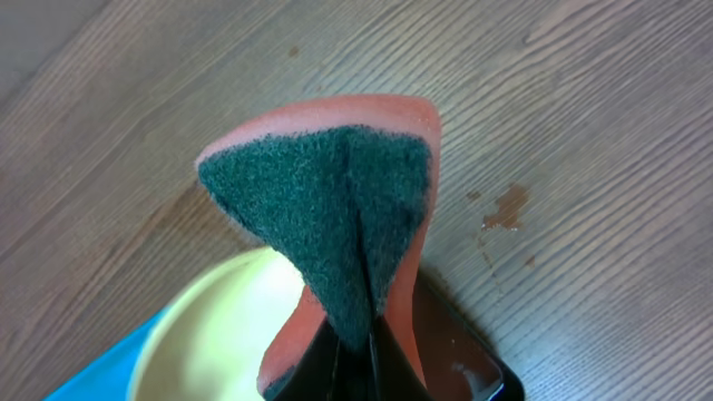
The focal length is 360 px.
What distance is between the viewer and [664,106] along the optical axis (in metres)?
0.349

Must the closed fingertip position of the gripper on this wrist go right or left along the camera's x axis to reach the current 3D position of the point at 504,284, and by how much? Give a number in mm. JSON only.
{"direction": "right", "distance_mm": 154}

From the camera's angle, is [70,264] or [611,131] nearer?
[611,131]

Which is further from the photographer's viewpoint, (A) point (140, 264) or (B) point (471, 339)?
(A) point (140, 264)

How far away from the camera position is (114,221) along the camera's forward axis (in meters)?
0.446

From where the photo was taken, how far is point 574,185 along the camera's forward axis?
0.360m

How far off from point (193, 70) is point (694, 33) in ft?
1.742

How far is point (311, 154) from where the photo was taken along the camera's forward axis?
80 mm

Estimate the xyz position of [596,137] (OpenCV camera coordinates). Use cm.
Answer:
(24.3, -6.2, 35.8)

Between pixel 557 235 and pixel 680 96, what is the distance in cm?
17.7

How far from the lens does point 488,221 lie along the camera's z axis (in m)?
0.373

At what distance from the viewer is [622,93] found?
0.356 metres

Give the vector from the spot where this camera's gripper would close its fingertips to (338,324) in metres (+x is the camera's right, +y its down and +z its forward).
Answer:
(-0.003, -0.006, -0.013)

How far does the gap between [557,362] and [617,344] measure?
5.9cm

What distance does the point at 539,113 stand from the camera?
369mm

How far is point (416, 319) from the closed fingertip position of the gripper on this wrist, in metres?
0.305

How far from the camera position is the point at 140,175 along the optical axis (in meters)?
0.442

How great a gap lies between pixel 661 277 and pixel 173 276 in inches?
20.43

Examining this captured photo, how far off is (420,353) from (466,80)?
0.955 ft

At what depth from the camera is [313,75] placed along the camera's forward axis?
410mm

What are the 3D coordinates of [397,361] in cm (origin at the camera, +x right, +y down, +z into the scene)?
(0.8, 3.0, 6.6)

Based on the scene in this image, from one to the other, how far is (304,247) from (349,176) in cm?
1.9

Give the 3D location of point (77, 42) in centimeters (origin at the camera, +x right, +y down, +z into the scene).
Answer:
(-35.8, -20.3, 46.4)

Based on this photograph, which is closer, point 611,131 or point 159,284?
point 611,131

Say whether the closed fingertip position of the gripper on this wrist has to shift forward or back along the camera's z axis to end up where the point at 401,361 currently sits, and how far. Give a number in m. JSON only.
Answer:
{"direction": "back", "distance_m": 0.029}
